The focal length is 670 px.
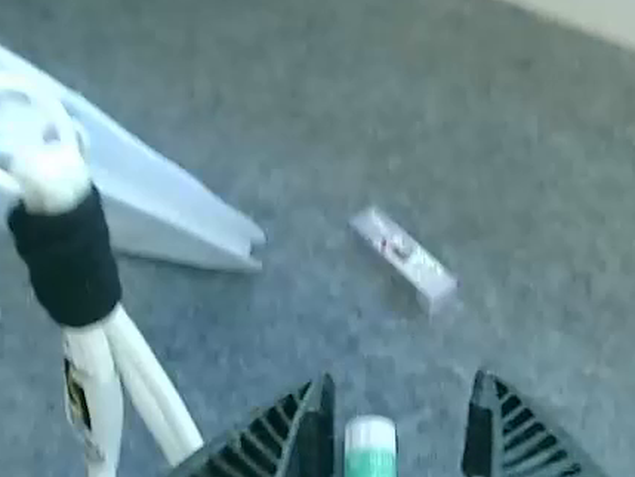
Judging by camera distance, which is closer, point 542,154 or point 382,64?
point 542,154

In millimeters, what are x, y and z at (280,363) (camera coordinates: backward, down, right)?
(-283, 53, -16)

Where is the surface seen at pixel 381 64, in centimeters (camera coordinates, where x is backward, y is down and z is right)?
(-42.3, -11.0, 4.0)

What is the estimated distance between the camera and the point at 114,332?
0.164 metres

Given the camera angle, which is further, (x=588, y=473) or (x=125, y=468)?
(x=125, y=468)

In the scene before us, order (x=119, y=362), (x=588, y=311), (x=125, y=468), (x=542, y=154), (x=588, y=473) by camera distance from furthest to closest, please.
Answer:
(x=542, y=154) → (x=588, y=311) → (x=125, y=468) → (x=119, y=362) → (x=588, y=473)

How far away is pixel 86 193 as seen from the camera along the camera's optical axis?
0.471 ft

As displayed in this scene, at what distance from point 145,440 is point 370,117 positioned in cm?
21.6

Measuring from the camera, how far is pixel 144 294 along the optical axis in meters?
0.310

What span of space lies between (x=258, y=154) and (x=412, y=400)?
167mm

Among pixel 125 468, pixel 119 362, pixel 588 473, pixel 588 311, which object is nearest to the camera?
pixel 588 473

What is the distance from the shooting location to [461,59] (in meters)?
0.424

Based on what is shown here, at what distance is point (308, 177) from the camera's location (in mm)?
356

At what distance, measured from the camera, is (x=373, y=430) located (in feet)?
0.796

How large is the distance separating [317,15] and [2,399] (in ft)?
1.017

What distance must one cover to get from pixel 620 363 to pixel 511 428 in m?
0.196

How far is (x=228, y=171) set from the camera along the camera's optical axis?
0.362 metres

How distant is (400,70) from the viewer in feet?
1.371

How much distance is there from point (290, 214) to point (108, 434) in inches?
7.14

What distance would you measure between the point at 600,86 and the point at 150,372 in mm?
341

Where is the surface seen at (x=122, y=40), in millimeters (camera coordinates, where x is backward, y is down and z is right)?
(-447, -125, -123)

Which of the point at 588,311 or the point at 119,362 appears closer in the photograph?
the point at 119,362

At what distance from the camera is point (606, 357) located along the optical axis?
275 millimetres
